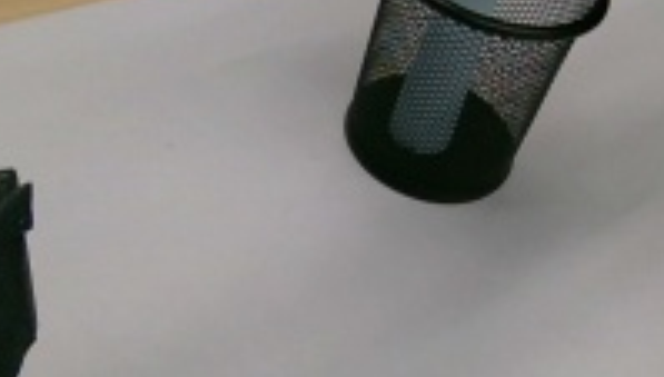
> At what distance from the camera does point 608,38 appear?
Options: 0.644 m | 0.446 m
0.446 m
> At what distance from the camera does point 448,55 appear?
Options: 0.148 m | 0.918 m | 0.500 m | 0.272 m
0.272 m
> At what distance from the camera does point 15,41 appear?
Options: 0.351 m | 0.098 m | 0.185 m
0.351 m
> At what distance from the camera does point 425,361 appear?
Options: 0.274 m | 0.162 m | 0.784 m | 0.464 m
0.274 m
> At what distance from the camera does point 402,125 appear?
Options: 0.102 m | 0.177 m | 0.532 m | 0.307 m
0.307 m
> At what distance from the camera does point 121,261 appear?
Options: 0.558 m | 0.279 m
0.279 m
